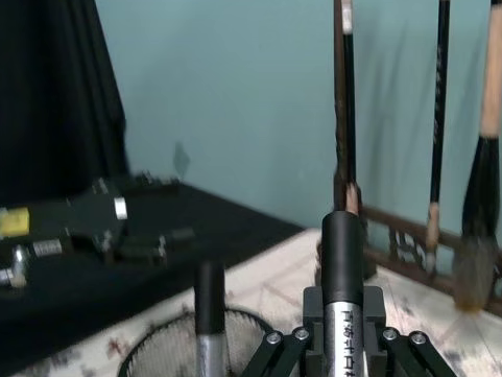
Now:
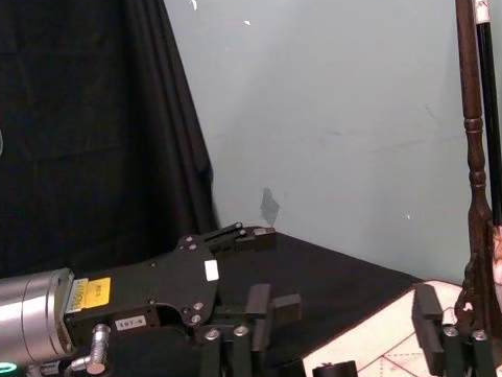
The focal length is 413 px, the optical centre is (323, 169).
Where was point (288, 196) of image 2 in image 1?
[198, 151]
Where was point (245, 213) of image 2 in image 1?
[158, 163]
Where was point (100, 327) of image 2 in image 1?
[19, 247]
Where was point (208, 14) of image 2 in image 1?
out of view
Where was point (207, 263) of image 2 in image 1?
[116, 201]
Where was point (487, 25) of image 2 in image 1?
[350, 36]
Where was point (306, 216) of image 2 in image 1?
[214, 170]
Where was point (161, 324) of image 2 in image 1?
[75, 250]
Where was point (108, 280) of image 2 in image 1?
[26, 212]
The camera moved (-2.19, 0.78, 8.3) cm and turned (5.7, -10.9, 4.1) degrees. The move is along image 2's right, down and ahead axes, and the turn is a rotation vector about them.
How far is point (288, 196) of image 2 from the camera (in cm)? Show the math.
Match in image 1: (198, 151)
Lens distortion: small
Corrected for the turn = (198, 151) rotated by (-5.7, 10.9, -4.1) degrees = (280, 198)
Shift in x = 280 - 288 = -8 px, too small to triangulate
Estimated depth ~ 70.2 cm
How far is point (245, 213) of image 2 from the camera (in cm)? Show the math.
Match in image 1: (158, 163)
Lens distortion: small
Corrected for the turn = (158, 163) rotated by (-5.7, 10.9, -4.1) degrees = (245, 212)
Shift in y = 212 - 213 = -1 px, too small to triangulate
Estimated depth ~ 83.7 cm
